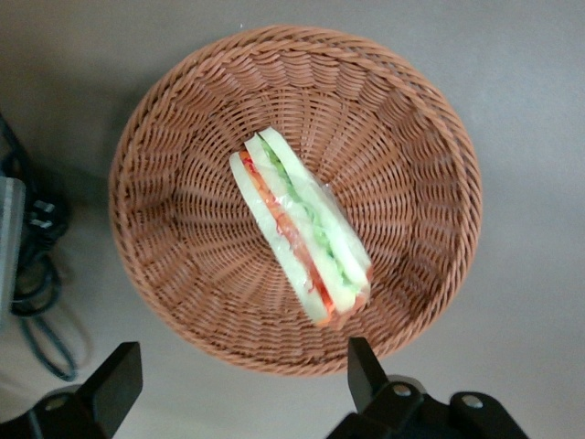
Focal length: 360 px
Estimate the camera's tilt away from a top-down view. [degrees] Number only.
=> 20
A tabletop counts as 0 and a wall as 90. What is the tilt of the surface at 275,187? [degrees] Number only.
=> 46
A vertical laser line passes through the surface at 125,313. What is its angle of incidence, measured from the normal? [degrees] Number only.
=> 0
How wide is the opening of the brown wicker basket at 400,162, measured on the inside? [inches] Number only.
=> 10.8
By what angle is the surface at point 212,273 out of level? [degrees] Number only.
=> 5
